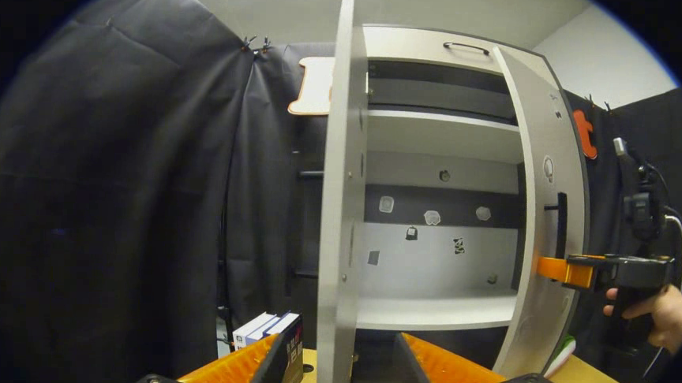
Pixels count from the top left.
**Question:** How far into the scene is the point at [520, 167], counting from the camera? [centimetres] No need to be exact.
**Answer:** 64 cm

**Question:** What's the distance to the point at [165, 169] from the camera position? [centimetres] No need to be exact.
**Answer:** 52 cm

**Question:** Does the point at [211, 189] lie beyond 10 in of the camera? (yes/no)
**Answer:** yes

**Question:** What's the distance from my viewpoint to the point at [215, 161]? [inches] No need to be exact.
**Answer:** 27 in

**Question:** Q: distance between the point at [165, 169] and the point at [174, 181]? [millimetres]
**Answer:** 50 mm

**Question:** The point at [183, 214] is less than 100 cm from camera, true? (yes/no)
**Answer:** yes

